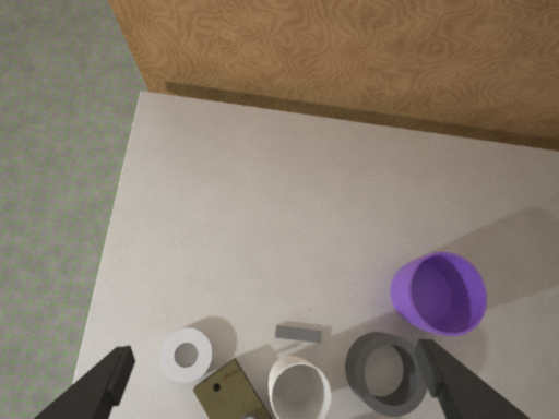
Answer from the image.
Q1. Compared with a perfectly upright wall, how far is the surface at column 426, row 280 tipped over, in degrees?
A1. 90 degrees

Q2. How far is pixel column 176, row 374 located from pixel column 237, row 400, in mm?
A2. 89 millimetres

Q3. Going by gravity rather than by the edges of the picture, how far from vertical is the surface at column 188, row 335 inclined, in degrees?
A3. 90 degrees

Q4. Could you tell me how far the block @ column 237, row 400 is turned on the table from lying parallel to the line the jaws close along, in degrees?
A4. 57 degrees

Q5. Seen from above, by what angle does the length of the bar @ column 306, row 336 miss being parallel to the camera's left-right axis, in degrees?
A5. 7 degrees

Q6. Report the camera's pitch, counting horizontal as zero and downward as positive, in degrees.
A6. 74 degrees

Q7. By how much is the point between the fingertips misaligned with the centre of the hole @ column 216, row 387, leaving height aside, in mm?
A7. 104 millimetres

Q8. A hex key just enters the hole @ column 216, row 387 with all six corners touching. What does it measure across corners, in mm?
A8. 10 millimetres

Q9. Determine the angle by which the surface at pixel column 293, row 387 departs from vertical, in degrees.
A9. 90 degrees

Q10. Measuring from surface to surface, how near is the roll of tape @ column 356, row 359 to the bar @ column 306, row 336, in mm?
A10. 44 millimetres

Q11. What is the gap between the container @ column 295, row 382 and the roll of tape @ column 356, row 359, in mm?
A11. 46 millimetres

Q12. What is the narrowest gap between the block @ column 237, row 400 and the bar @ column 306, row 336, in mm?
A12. 62 millimetres

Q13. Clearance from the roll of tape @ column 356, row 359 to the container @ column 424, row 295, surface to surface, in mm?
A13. 25 millimetres

